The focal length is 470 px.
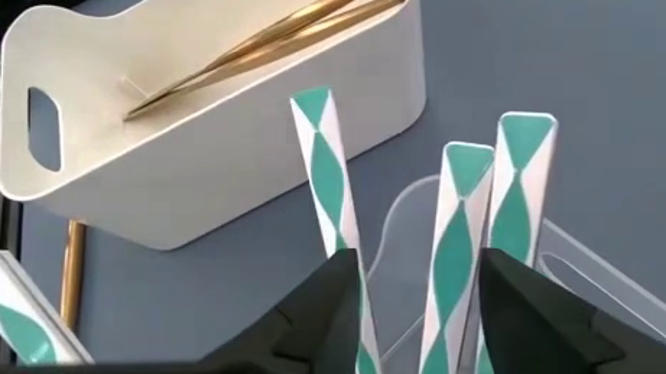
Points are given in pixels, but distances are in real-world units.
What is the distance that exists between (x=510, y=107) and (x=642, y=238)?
9.0cm

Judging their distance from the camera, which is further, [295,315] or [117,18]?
[117,18]

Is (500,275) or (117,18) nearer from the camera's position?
(500,275)

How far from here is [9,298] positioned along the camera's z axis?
155 mm

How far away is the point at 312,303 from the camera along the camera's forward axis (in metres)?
0.074

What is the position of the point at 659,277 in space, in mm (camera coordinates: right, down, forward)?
(132, 37, 176)

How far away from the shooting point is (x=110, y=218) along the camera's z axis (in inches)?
8.60

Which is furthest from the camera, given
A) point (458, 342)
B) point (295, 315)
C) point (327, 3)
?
point (327, 3)

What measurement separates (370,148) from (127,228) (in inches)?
4.92

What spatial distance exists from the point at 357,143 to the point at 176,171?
0.088 meters

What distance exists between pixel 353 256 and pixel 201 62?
0.260 metres

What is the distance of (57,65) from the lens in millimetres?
278

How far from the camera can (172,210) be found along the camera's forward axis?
0.231 meters

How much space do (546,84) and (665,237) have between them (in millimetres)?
95

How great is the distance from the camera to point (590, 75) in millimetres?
229

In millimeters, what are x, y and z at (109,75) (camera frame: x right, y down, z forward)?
(-139, -70, 308)

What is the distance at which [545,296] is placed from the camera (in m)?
0.076

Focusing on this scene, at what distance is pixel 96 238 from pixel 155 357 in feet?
0.301

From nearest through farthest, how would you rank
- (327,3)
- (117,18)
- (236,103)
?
(236,103) → (327,3) → (117,18)

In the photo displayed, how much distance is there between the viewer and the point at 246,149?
213mm

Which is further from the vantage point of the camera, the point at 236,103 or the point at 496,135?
the point at 496,135

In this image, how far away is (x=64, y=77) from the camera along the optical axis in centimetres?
28.3

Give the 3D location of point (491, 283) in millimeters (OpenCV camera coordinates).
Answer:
(32, 20, 92)
